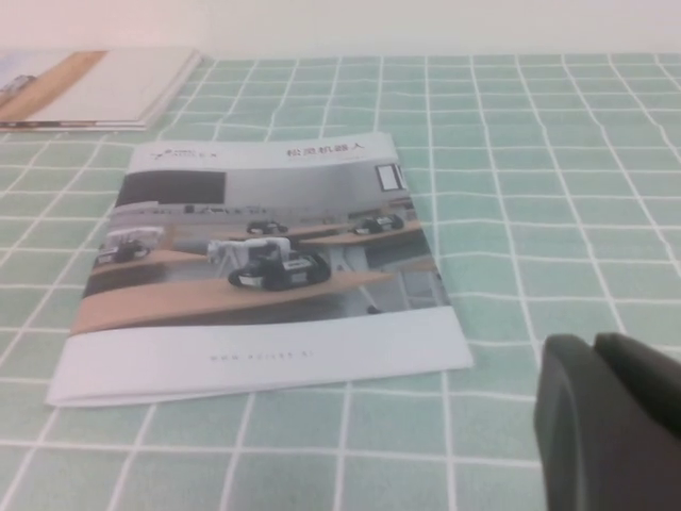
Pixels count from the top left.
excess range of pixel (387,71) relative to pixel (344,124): 9.5 centimetres
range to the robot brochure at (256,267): 39.7 centimetres
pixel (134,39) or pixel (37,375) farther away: pixel (134,39)
